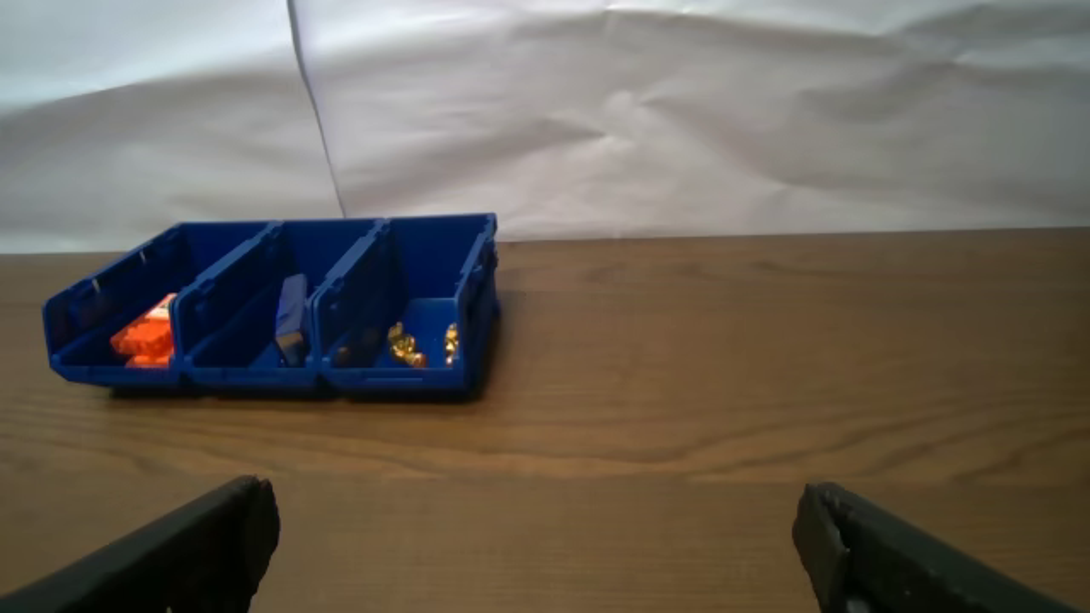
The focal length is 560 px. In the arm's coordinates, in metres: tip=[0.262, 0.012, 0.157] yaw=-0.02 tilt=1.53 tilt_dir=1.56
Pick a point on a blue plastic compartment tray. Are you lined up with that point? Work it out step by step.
Blue plastic compartment tray: pixel (402, 269)
Spot straight below the gripper: below the image
Error right in the image ≈ -0.141 m
Error up in the image ≈ 0.373 m
Image right, in the arm's axes = (cos(yaw), sin(yaw)) = (cos(-0.02), sin(-0.02)) = (1.000, -0.020)
Image up, in the arm's axes = (-sin(yaw), cos(yaw)) = (0.020, 1.000)
Move = error right · image right + error up · image up = -0.141 · (1.000, -0.020) + 0.373 · (0.020, 1.000) = (-0.134, 0.376) m
Target = tip + move = (0.262, 0.012) + (-0.134, 0.376) = (0.128, 0.388) m
Length of the move = √((-0.134)² + 0.376²) = 0.399 m
Lined up (within 0.02 m)? 0.399 ≥ 0.02, so no
